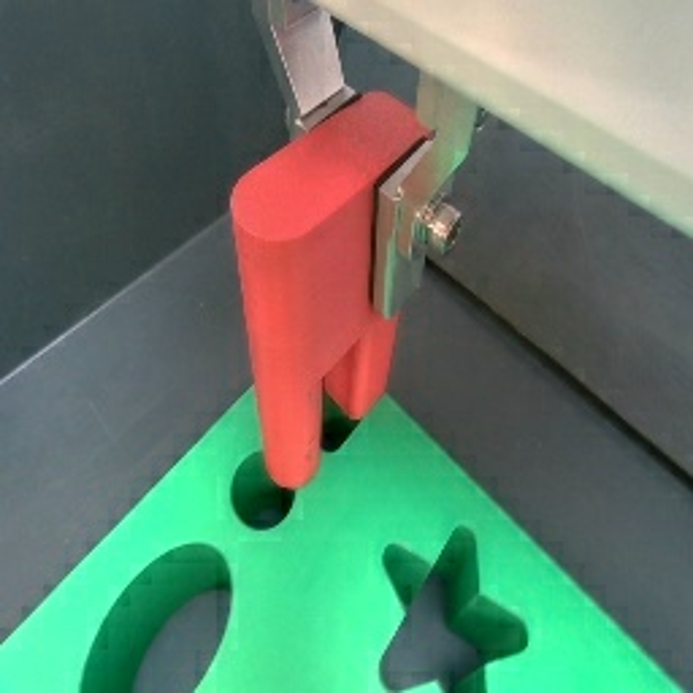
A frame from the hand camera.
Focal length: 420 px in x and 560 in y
What's the distance to pixel <155, 569> from the camera position? roughly 16.4 centimeters
What's the distance to pixel <196, 537> from the camera position? roughly 16.5 centimeters
What's the distance to pixel <307, 323> from the camera position? roughly 11.7 centimeters
What's the distance to pixel <282, 31> from the camera position? roughly 11.3 centimeters
What's the distance to pixel <494, 117> from the camera position? roughly 28.5 centimeters
What's the distance to pixel <596, 150> from the camera position? roughly 6.6 centimeters
Compute the depth of pixel <659, 385> in camera coordinates. roughly 24.4 centimeters
What distance is there between pixel <282, 31> and pixel <659, 385>? roughly 25.4 centimeters
